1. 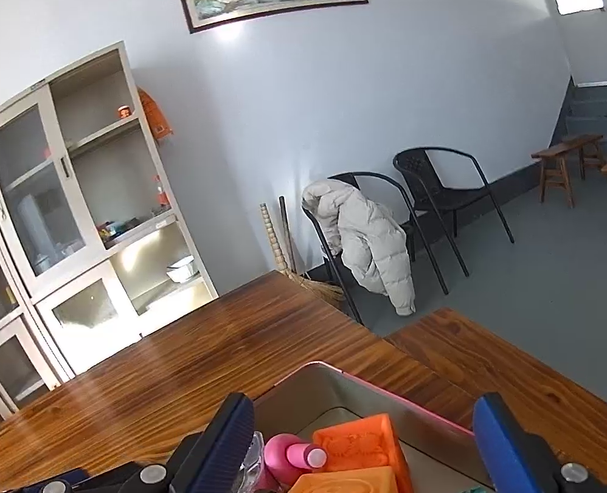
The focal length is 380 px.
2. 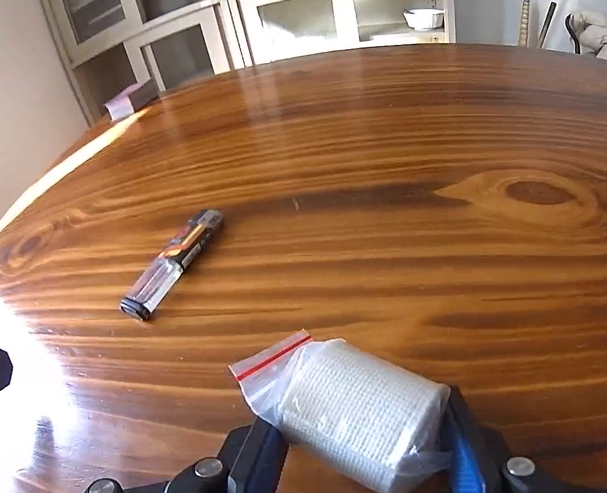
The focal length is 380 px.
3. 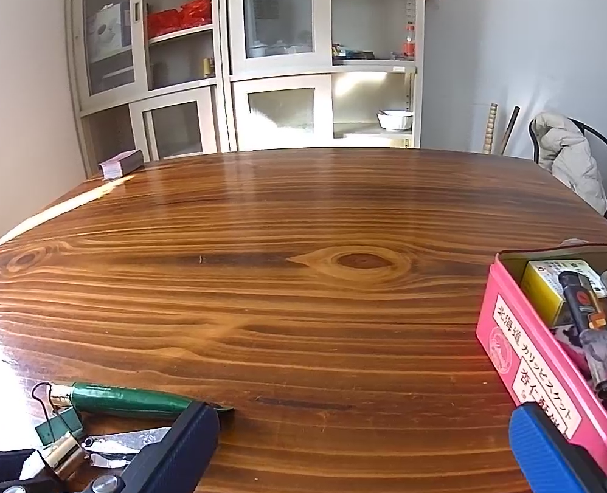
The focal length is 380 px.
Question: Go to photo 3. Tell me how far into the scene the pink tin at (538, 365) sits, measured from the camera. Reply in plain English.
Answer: I'd estimate 0.5 feet.

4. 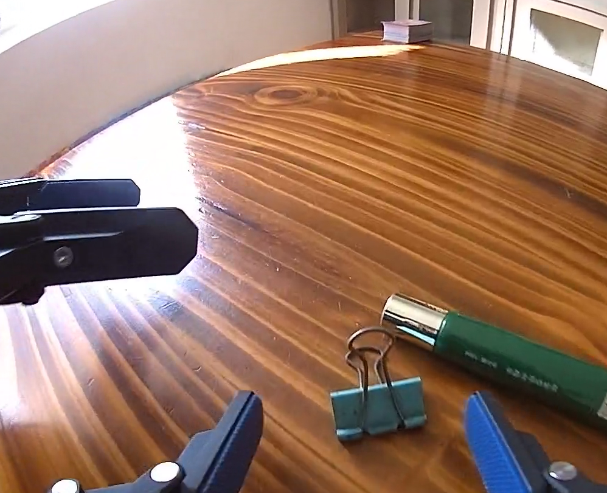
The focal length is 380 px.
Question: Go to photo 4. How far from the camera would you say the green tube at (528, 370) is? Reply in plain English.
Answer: I'd say 0.4 feet.

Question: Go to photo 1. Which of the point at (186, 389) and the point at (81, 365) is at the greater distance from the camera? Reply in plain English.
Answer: The point at (81, 365) is deeper.

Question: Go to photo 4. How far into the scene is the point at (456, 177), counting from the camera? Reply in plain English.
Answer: It's roughly 0.8 feet from the lens.

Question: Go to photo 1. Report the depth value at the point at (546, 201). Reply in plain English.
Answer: 8.6 feet or so.

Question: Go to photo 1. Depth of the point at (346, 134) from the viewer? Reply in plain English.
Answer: About 7.4 feet.

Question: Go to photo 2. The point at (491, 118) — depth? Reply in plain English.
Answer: About 0.9 feet.

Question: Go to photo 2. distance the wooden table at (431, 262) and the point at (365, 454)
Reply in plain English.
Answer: ~0.4 feet

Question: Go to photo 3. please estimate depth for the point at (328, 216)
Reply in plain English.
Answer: The point at (328, 216) sits about 1.4 feet away.

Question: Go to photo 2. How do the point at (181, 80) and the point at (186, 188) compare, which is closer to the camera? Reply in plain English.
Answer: Going with the point at (186, 188).

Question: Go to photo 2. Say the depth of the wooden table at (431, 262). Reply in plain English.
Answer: I'd say 0.6 feet.

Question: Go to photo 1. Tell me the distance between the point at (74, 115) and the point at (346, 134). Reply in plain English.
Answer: About 5.2 feet apart.

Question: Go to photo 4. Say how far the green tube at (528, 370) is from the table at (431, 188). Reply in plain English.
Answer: Looks like 0.5 feet.

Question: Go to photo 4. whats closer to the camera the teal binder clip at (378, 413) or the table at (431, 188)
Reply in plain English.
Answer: The teal binder clip is closer.

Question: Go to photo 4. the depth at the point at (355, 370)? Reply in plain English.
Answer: 0.5 feet or so.

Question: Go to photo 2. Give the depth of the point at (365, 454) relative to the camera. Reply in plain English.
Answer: It's roughly 0.3 feet from the lens.

